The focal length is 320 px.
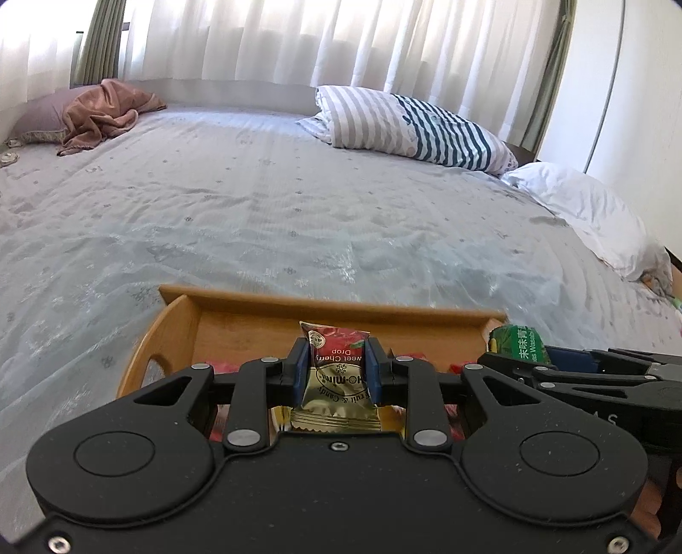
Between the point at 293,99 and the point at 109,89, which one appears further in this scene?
the point at 293,99

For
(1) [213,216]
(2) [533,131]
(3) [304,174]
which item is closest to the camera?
(1) [213,216]

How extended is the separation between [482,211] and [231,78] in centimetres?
119.9

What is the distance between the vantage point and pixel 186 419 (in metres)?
0.062

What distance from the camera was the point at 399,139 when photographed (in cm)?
101.0

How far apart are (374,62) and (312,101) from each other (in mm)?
348

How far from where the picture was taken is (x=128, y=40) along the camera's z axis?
0.917 meters

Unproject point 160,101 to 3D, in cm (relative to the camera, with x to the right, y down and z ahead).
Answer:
(-78.4, -72.9, 108.7)

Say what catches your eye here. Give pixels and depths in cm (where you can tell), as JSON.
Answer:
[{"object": "mauve cushion", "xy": [46, 117]}, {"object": "grey bedspread", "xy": [276, 213], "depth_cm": 47.0}, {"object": "wooden tray", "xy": [264, 304], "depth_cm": 27.6}, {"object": "striped pillow", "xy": [408, 123], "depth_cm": 104.1}, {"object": "red-and-gold cherry candy packet", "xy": [336, 376], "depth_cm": 13.8}, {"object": "white pillow", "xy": [589, 209], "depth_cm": 88.0}]

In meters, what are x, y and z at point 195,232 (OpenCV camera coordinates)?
(-0.187, -0.048, 0.383)

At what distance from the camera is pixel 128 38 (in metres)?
0.912

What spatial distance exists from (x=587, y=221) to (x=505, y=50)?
3.466 ft

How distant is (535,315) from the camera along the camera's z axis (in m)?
0.343

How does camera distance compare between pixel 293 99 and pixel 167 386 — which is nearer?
pixel 167 386

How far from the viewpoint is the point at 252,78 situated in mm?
1216

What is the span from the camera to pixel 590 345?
1.153 ft

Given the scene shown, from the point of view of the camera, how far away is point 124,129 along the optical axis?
2.355ft

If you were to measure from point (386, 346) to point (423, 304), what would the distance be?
90 mm
